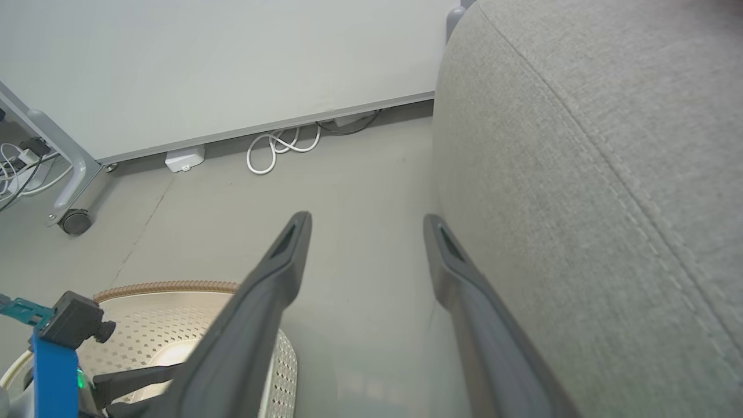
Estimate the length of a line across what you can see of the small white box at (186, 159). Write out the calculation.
True size ≈ 10.1 cm
Edges: (165, 164), (204, 155)
Apparent size = sqrt((204 - 165)^2 + (164 - 155)^2) = 40 px
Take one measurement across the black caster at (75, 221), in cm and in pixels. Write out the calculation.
True size ≈ 6.5 cm
Edges: (65, 232), (86, 211)
Apparent size = sqrt((86 - 65)^2 + (232 - 211)^2) = 30 px
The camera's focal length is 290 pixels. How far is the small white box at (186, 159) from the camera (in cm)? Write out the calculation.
Depth = focal length * true size / apparent size = 290 * 10.1 / 40 = 73.2 cm
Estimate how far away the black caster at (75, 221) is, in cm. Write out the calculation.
Depth = focal length * true size / apparent size = 290 * 6.5 / 30 = 62.8 cm
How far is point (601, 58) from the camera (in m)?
0.149
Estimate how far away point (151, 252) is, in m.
0.587
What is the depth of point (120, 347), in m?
0.379
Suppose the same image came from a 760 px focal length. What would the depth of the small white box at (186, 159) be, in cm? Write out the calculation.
Depth = focal length * true size / apparent size = 760 * 10.1 / 40 = 191.9 cm
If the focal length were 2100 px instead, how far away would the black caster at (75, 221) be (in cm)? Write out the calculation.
Depth = focal length * true size / apparent size = 2100 * 6.5 / 30 = 455.0 cm
